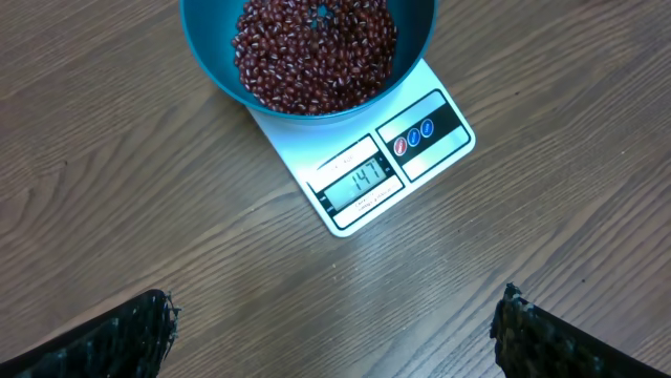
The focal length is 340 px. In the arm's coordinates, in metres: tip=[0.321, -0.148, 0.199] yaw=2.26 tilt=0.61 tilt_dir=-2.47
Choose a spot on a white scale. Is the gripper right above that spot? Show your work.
White scale: pixel (362, 159)
Spot straight below the gripper: (333, 264)
Error right in the picture ~ 0.024 m
Error up in the picture ~ 0.089 m
Picture right, in the arm's axes = (cos(yaw), sin(yaw)) = (cos(2.26), sin(2.26)) = (-0.636, 0.772)
Picture up, in the arm's axes = (-sin(yaw), cos(yaw)) = (-0.772, -0.636)
Move = error right * picture right + error up * picture up = 0.024 * (-0.636, 0.772) + 0.089 * (-0.772, -0.636) = (-0.084, -0.038) m
Goal = tip + move = (0.321, -0.148) + (-0.084, -0.038) = (0.237, -0.186) m
Length of the move = sqrt((-0.084)**2 + (-0.038)**2) = 0.092 m
Lined up (within 0.02 m)? 0.092 >= 0.02, so no
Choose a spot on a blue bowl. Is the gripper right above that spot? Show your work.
Blue bowl: pixel (211, 16)
Spot straight below the gripper: (333, 264)
Error right in the picture ~ -0.091 m
Error up in the picture ~ 0.181 m
Picture right, in the arm's axes = (cos(yaw), sin(yaw)) = (cos(2.26), sin(2.26)) = (-0.636, 0.772)
Picture up, in the arm's axes = (-sin(yaw), cos(yaw)) = (-0.772, -0.636)
Move = error right * picture right + error up * picture up = -0.091 * (-0.636, 0.772) + 0.181 * (-0.772, -0.636) = (-0.082, -0.185) m
Goal = tip + move = (0.321, -0.148) + (-0.082, -0.185) = (0.239, -0.333) m
Length of the move = sqrt((-0.082)**2 + (-0.185)**2) = 0.202 m
Lined up (within 0.02 m)? 0.202 >= 0.02, so no
